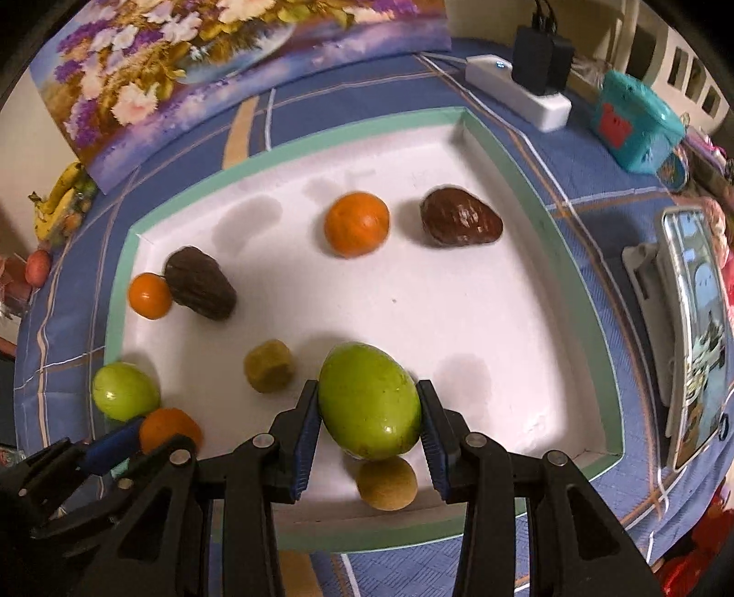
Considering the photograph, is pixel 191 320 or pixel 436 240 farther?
pixel 191 320

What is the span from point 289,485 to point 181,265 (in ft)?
0.460

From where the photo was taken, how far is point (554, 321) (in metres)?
0.125

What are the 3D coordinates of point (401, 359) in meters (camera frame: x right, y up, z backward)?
(0.017, -0.021, -0.135)

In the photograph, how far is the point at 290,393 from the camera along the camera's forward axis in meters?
0.138

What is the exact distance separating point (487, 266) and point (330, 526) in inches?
6.28

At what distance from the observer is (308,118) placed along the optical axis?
210 mm

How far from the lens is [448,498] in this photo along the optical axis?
6.5 cm

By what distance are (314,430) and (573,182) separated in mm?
231

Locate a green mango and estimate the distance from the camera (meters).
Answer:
(369, 406), 0.093 meters

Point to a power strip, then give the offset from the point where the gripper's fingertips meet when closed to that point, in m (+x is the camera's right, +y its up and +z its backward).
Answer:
[518,98], offset (0.140, 0.235, -0.043)

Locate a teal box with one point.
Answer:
(635, 122)

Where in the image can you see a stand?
(656,318)

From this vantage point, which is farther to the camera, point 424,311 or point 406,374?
point 424,311

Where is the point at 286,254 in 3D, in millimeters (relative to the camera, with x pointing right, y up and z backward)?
(-48, 37, -165)

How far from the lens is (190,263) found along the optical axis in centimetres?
14.2

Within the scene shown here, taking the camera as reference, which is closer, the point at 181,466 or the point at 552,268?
the point at 181,466

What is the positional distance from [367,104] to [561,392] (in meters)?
0.272

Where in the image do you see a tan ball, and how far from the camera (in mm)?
(386, 481), 101 mm

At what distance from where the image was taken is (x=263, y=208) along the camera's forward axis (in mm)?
182

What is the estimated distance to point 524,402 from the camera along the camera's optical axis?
0.117m

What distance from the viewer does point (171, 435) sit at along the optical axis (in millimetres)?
114
